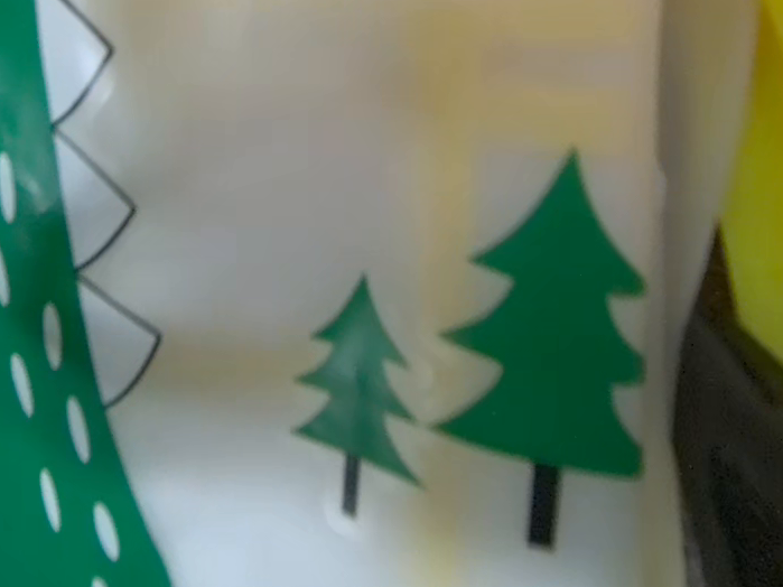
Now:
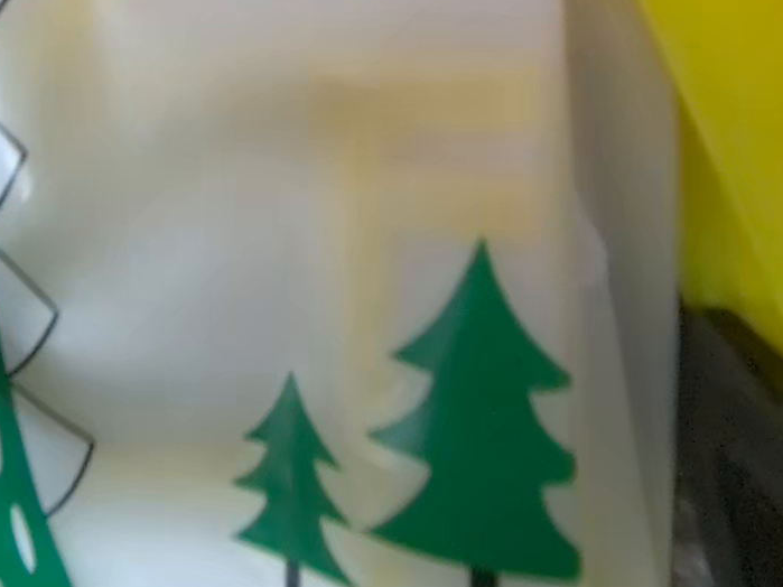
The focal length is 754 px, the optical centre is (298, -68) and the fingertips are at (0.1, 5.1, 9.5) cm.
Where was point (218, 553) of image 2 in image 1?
[277, 448]
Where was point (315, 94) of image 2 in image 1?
[409, 5]
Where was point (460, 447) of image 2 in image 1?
[534, 348]
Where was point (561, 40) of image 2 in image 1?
out of view
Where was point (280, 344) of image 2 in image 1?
[356, 246]
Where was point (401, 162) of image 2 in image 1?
[493, 73]
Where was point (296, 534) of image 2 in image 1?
[358, 430]
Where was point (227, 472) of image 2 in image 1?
[292, 369]
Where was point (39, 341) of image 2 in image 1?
[112, 236]
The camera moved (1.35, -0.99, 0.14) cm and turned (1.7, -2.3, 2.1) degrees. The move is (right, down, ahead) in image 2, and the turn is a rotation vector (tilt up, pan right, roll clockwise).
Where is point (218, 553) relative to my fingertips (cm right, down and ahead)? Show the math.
Match in image 1: (277, 448)
Lens distortion: small
Without the rotation = (277, 448) rotated by (-1.7, 2.3, -2.1) degrees = (327, 482)
Disparity in x = 327 − 218 = 109 px
Pixels from centre = 327 − 298 = 29 px
Depth = (focal length × move right − pixels from centre × move ahead) ÷ disparity = (754 × 1.35 − 29 × 0.14) ÷ 109 = (1017.9 − 4.06) ÷ 109 = 1013.84 ÷ 109 = 9.3 cm
Right of the camera ≈ -1.0 cm
Down from the camera ≈ 7.2 cm
From the fingertips = (right, down, depth) − fingertips = (-1.0, 7.2, 9.3) − (0.1, 5.1, 9.5) = (-1.1, 2.1, -0.2) cm
Would closing now pinch that exact spot? no
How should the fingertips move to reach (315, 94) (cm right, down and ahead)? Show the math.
Match in image 1: (409, 5)
Lens distortion: small
Without the rotation = (409, 5) rotated by (-1.7, 2.3, -2.1) degrees = (444, 24)
Disparity in x = 444 − 315 = 129 px
Pixels from centre = 444 − 298 = 146 px
Depth = (focal length × move right − pixels from centre × move ahead) ÷ disparity = (754 × 1.35 − 146 × 0.14) ÷ 129 = (1017.9 − 20.44) ÷ 129 = 997.46 ÷ 129 = 7.7 cm
Right of the camera ≈ 0.2 cm
Down from the camera ≈ 1.5 cm
From the fingertips = (right, down, depth) − fingertips = (0.2, 1.5, 7.7) − (0.1, 5.1, 9.5) = (0.1, -3.6, -1.8) cm
Would closing now pinch that exact spot? no
